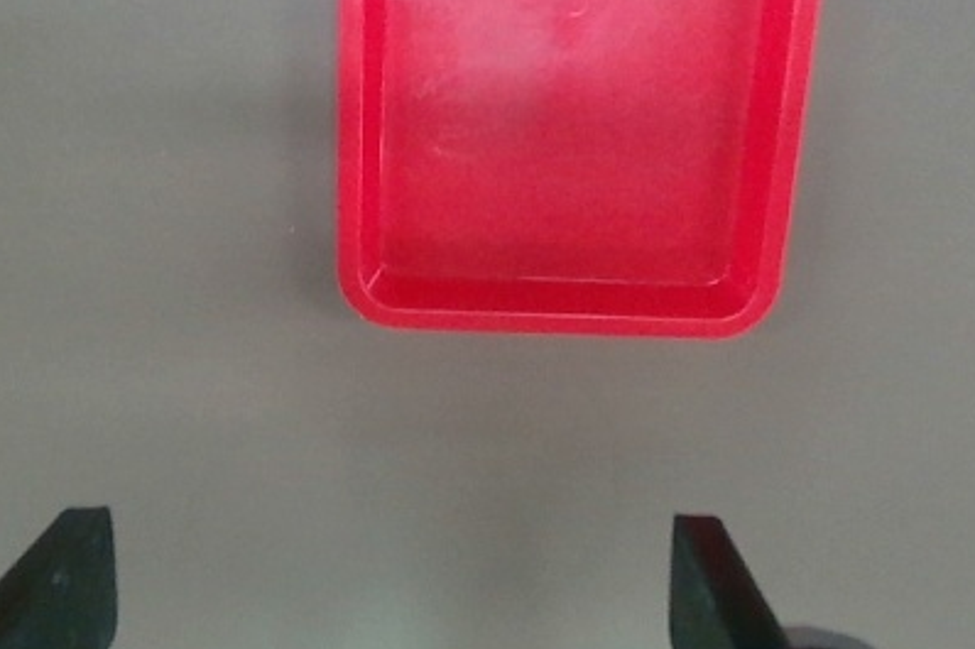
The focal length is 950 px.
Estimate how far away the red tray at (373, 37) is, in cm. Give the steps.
Real size ≈ 26.4 cm
Edges: (338, 25), (813, 42)
Size in pixels = √((813 - 338)² + (42 - 25)²) = 475 px
Depth = focal length · real size / size in pixels = 950 · 26.4 / 475 = 52.8 cm
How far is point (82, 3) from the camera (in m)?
0.549
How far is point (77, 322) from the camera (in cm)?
60.2
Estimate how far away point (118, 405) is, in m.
0.617
